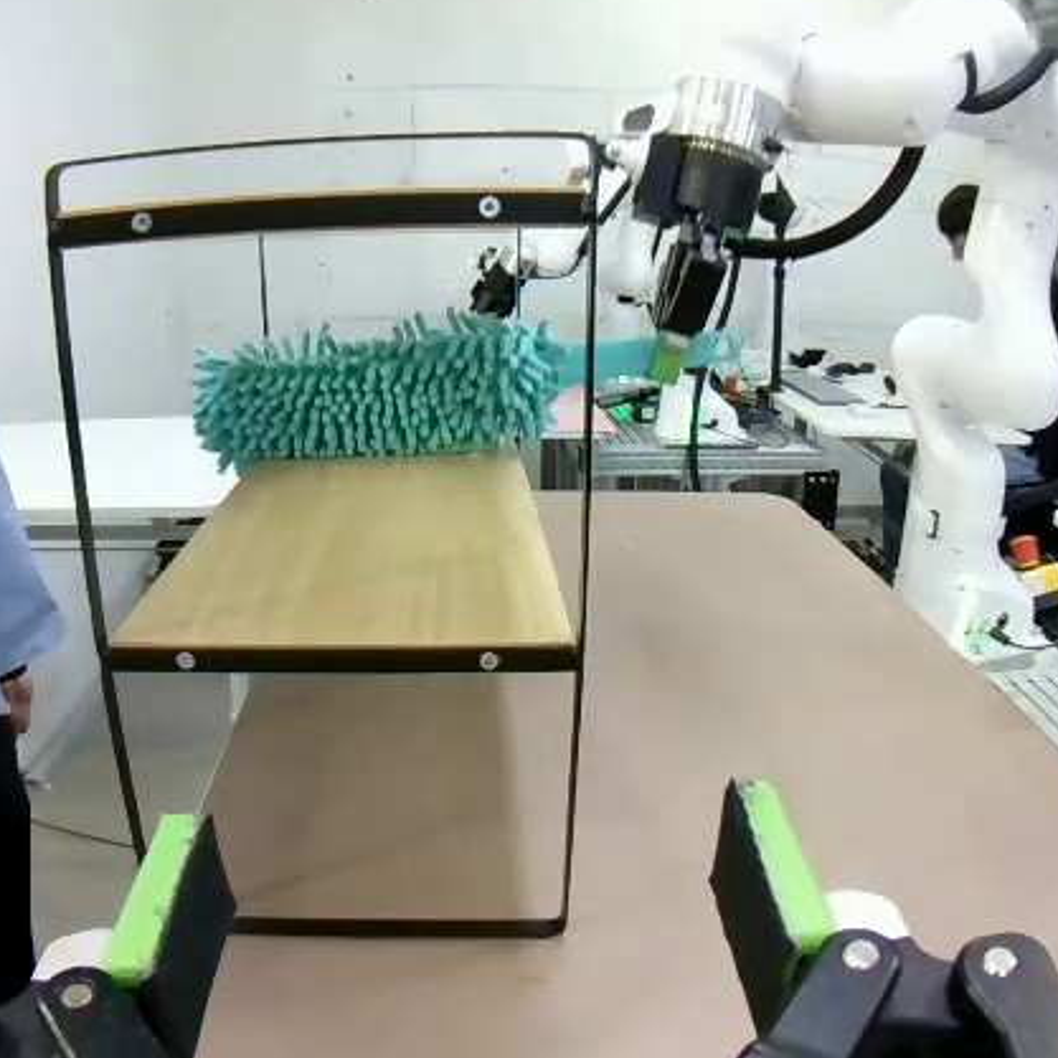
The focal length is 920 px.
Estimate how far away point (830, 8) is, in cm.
312.4
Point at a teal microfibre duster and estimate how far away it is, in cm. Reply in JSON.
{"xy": [473, 384], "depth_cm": 65.6}
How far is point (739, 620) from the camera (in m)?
0.776
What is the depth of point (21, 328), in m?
2.099
